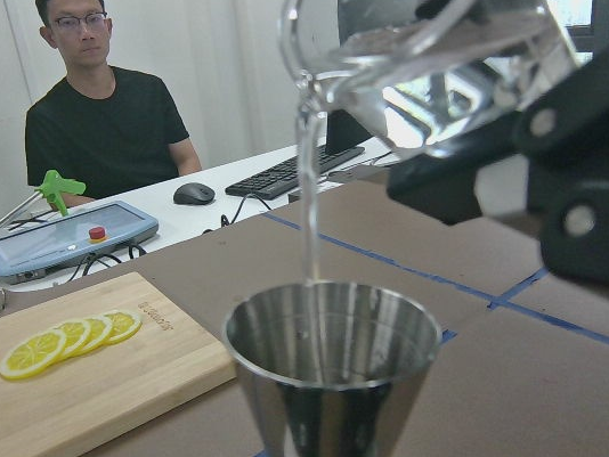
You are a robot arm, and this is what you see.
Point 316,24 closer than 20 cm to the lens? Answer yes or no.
Yes.
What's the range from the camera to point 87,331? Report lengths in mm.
475 mm.
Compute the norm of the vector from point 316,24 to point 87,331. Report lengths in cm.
43.5 cm.
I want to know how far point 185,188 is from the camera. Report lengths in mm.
1251 mm.
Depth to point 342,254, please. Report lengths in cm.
64.7 cm.
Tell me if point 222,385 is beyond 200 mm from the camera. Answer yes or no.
Yes.
